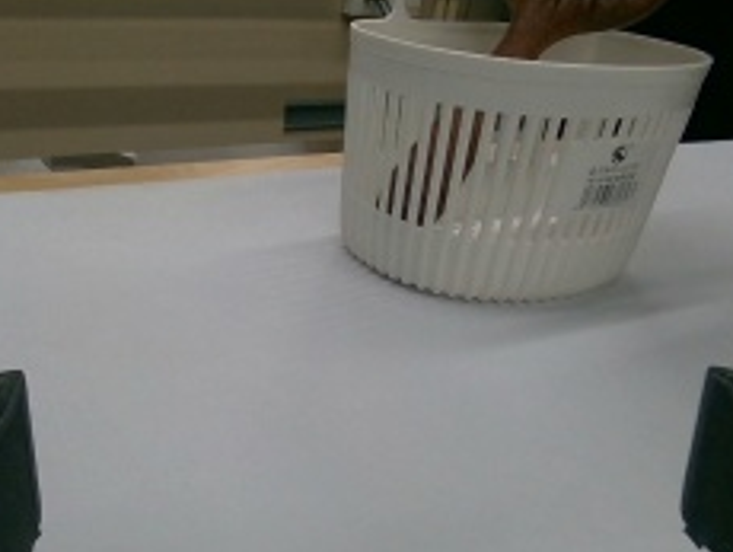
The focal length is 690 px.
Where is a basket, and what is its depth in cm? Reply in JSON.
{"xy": [498, 212], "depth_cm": 27.8}
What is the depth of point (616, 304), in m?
0.313
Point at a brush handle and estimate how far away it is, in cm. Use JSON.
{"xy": [524, 27], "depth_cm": 30.4}
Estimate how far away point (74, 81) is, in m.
1.320
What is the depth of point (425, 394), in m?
0.244
